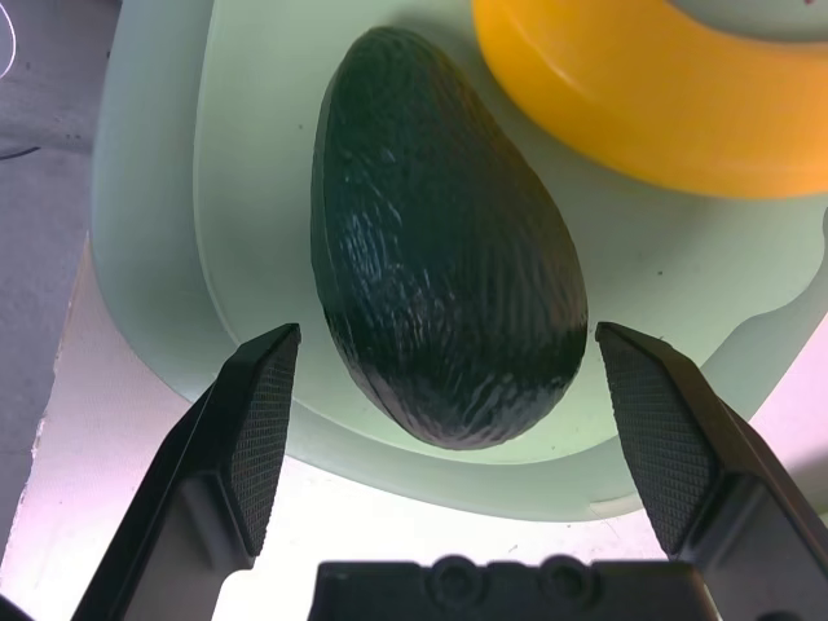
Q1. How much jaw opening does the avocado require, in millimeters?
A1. Best guess: 53 mm.

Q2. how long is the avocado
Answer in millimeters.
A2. Probably 90 mm.

